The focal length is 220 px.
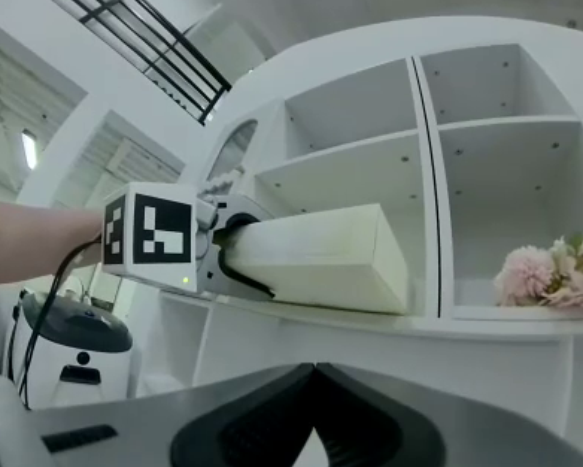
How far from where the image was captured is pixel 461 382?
1.016ft

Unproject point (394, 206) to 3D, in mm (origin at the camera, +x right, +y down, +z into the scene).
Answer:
(261, -72, 540)

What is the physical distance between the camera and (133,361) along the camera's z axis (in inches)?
34.94

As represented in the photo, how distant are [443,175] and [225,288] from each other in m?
0.33

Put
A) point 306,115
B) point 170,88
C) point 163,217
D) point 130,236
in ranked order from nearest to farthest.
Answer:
point 130,236 → point 163,217 → point 306,115 → point 170,88

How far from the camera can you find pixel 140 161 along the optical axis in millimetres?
2313

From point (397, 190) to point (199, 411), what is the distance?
53.0 centimetres

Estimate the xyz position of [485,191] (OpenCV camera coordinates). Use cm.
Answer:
(41.6, -10.1, 38.8)

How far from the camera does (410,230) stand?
1.647 ft

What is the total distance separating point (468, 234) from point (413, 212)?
14.4cm

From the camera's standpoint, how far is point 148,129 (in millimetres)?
1732

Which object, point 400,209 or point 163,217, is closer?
point 163,217

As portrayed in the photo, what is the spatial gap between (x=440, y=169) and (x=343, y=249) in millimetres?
238

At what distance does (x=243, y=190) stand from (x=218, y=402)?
513mm

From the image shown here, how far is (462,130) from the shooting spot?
0.977ft

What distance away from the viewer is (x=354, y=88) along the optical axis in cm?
59.0

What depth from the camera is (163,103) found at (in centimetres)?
183.0

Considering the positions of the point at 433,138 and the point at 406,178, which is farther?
the point at 406,178

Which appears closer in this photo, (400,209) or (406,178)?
(406,178)

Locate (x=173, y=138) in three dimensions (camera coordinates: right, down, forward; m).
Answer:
(-1.089, -0.889, 1.925)

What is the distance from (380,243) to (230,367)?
0.45m

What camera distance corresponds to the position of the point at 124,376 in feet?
2.60

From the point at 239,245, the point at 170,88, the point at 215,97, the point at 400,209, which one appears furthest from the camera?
the point at 215,97
